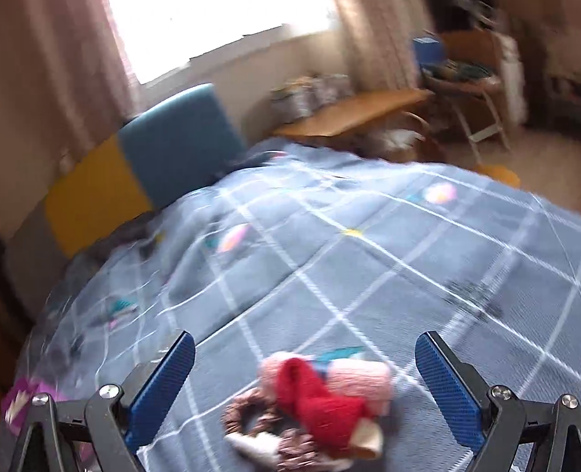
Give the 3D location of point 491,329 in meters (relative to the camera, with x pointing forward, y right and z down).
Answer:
(0.214, 0.199, 0.090)

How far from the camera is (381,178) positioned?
54.8 cm

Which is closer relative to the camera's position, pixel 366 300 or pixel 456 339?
pixel 456 339

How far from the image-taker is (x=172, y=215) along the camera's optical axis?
2.277ft

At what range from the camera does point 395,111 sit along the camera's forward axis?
0.838 m

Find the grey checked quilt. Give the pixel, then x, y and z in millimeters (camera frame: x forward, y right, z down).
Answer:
(397, 262), at (340, 137, 33)

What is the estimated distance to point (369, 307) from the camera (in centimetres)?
30.5

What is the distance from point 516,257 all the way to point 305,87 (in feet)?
3.795

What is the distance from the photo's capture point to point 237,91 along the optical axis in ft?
3.732

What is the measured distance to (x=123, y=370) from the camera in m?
0.367

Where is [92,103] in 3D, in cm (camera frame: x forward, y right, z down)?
(78.6, -76.8, -52.1)

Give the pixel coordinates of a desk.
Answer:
(353,112)

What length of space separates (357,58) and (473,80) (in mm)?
631

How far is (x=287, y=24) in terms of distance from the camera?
1122mm

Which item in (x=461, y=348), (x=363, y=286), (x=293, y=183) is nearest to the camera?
(x=461, y=348)

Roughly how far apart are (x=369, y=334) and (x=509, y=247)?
21.3cm

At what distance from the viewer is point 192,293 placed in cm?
44.8

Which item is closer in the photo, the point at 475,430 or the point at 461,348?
the point at 475,430

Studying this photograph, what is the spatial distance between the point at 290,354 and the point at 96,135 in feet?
3.691
